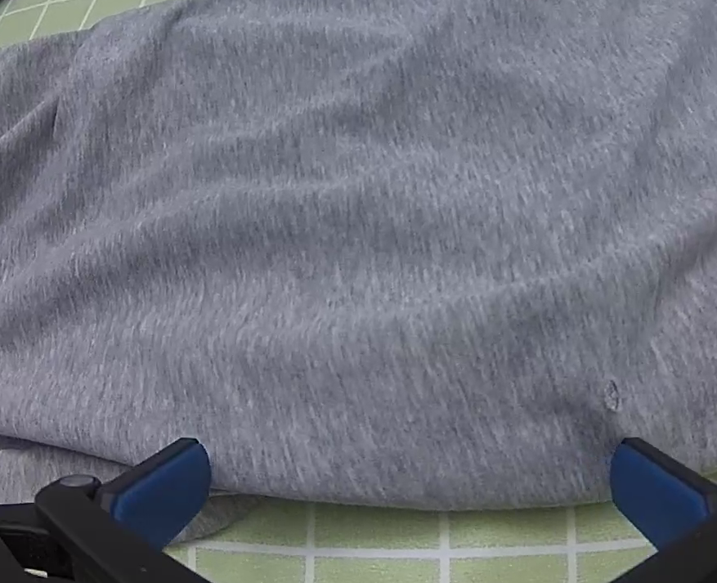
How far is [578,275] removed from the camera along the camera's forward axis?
0.15 metres

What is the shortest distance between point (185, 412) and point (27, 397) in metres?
0.06

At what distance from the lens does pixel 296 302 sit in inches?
7.20

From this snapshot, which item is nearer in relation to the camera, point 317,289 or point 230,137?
point 317,289

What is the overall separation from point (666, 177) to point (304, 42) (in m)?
0.14

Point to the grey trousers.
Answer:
(411,213)

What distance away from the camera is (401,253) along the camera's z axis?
0.608ft

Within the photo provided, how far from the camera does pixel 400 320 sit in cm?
15.9

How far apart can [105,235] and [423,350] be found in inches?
4.78

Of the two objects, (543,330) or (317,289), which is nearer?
(543,330)

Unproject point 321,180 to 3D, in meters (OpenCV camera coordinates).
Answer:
(-0.012, -0.037, 0.202)

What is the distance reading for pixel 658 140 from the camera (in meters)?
0.19

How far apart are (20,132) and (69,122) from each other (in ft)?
0.08

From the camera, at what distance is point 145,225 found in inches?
7.78

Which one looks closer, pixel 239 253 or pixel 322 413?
pixel 322 413

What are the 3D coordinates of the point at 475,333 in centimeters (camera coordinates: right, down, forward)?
(2.9, 1.1, 15.2)

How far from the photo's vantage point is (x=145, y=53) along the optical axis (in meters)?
0.24

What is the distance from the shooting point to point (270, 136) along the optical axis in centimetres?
21.1
